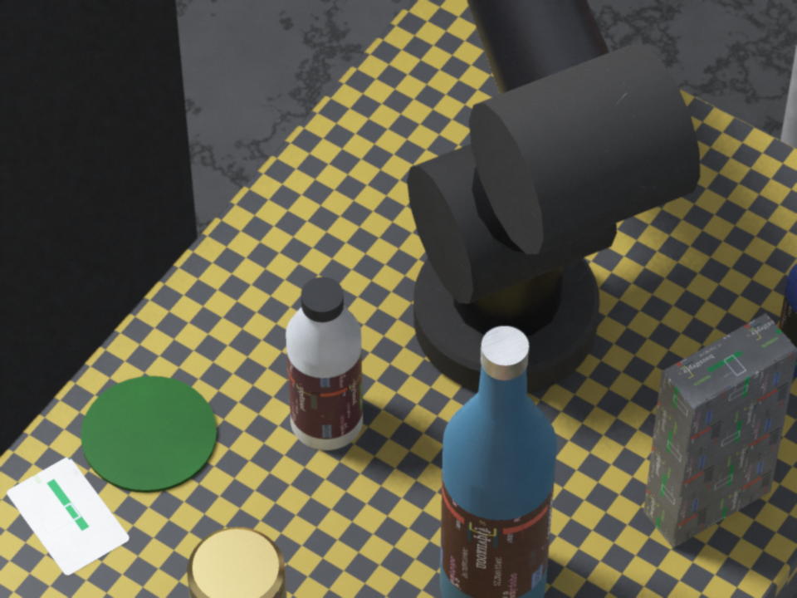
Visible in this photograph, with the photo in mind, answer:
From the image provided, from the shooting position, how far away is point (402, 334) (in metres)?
2.265

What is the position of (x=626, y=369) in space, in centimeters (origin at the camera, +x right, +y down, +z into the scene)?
(17.1, 5.3, 224.7)

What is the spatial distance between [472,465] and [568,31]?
30.6cm

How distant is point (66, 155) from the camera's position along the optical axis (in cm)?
274.8

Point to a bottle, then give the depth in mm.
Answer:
[325,368], 2117 mm

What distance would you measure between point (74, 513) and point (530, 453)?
15.37 inches

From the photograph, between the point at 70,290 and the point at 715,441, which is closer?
the point at 715,441

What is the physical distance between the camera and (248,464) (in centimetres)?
219.8

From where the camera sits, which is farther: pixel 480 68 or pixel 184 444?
pixel 480 68

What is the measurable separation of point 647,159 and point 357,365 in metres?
0.319

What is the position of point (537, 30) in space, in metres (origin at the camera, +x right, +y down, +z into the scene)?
(0.095, -0.183, 2.039)

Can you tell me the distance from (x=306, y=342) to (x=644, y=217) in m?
0.352

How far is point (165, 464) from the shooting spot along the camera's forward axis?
2.193 meters

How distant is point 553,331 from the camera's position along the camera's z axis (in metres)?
2.224

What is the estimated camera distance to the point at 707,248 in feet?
7.583

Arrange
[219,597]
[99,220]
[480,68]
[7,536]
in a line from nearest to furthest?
[219,597] → [7,536] → [480,68] → [99,220]

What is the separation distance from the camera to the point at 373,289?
7.510ft

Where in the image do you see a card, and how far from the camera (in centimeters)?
(67, 516), 217.2 centimeters

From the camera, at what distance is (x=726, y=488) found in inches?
84.02
